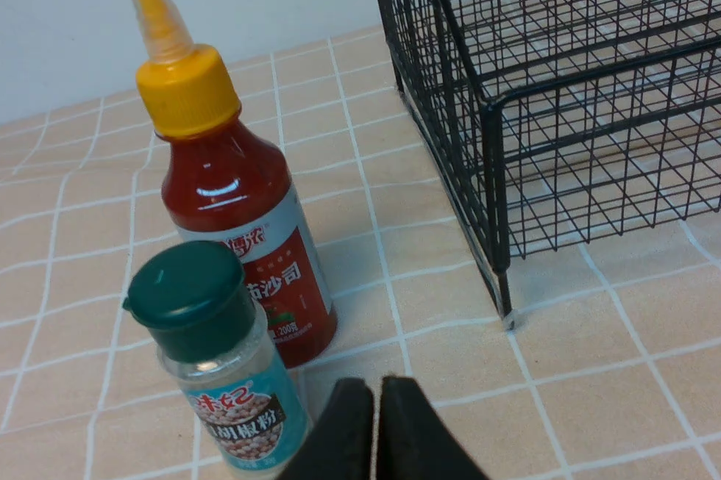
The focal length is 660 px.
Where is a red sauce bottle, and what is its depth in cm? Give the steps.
Position in the image: (229, 192)
Edges: (163, 201), (276, 147)
Apparent span = √((276 − 163)² + (201 − 147)²) = 125 px
Physical span ≈ 4.7 cm
Depth = focal length × physical span ÷ apparent span = 660 × 4.7 ÷ 125 = 24.8 cm
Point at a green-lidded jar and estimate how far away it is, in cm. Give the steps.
Position in the image: (187, 301)
Edges: (182, 389), (268, 333)
Apparent span = √((268 − 182)² + (389 − 333)²) = 103 px
Physical span ≈ 3.3 cm
Depth = focal length × physical span ÷ apparent span = 660 × 3.3 ÷ 103 = 21.1 cm
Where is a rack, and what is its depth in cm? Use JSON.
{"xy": [619, 106], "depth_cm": 39.5}
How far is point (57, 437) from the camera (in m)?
0.30
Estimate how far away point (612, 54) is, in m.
0.44
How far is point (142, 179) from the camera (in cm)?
43.5
